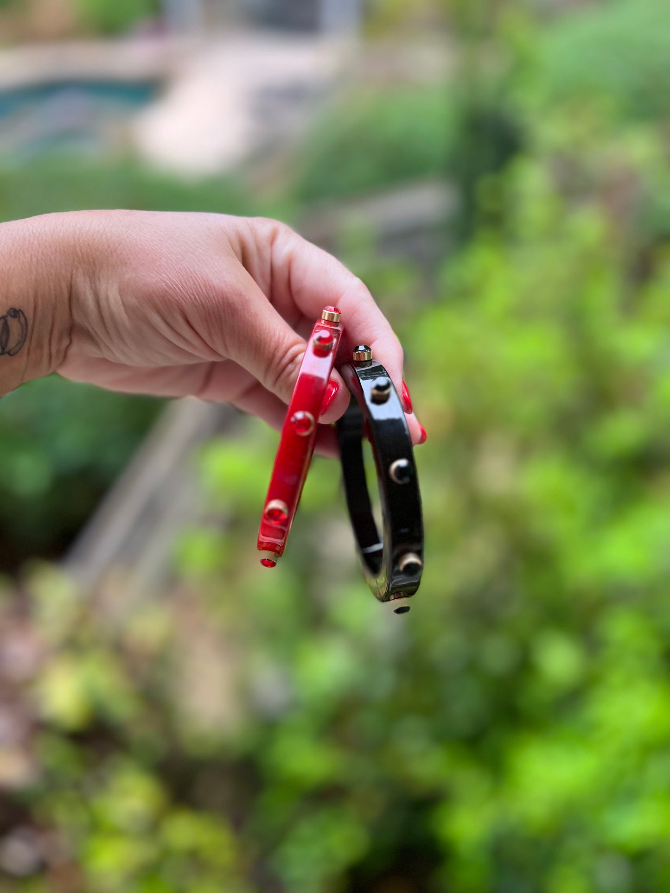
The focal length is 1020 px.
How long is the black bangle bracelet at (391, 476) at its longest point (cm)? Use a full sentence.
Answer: Measured end to end, the black bangle bracelet at (391, 476) is approximately 7.6 centimeters.
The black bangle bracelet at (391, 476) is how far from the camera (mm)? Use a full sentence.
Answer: Relative to the camera, the black bangle bracelet at (391, 476) sits at a depth of 282 millimeters.
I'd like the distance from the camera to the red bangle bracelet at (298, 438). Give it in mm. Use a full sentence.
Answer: The red bangle bracelet at (298, 438) is at a depth of 284 millimeters.
